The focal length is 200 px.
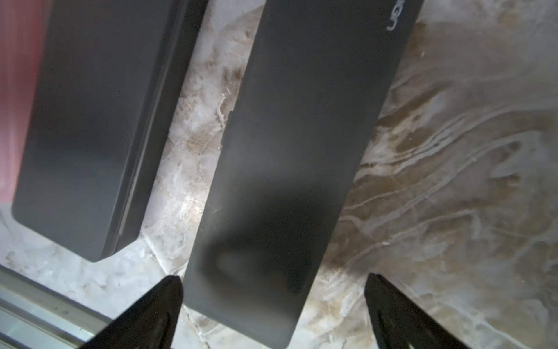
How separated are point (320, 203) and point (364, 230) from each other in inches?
1.79

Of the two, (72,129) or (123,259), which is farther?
(123,259)

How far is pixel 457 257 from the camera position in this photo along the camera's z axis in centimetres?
11.6

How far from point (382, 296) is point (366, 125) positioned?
0.072 metres

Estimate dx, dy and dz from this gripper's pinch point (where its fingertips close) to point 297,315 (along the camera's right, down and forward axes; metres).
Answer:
(0.011, 0.020, 0.010)

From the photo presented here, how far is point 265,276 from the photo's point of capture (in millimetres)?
104

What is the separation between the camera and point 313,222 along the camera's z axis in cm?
9.8

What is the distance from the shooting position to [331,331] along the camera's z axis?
5.11 inches

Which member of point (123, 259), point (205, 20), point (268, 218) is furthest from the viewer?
point (123, 259)

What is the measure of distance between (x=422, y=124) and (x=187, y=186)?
150 millimetres

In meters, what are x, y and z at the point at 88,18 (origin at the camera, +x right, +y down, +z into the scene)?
(-0.101, -0.078, 0.105)

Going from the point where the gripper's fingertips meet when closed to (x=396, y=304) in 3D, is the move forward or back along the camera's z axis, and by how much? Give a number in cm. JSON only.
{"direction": "back", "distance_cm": 1.7}

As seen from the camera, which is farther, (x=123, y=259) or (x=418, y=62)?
(x=123, y=259)

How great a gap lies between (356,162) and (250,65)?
0.223 ft

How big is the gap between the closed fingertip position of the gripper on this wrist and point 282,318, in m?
0.025

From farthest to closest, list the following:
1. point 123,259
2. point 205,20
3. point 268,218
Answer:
point 123,259 → point 205,20 → point 268,218

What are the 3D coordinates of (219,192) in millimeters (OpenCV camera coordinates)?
(-29, 9, 104)

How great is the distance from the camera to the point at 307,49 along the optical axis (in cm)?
9.2

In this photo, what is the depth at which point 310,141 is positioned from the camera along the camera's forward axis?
0.095 metres

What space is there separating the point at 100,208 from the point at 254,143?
9.9 cm

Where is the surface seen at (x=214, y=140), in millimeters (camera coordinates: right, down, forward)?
(-39, -21, 128)

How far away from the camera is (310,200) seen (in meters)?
0.098

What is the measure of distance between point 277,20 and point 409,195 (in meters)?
0.115

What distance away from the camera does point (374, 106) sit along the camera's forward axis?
0.294 ft

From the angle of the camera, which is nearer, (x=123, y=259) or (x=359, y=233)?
(x=359, y=233)

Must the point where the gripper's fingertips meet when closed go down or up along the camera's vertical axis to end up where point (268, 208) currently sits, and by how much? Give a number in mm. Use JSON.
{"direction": "up", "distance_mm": 34}

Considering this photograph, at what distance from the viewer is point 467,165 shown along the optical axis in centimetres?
11.1
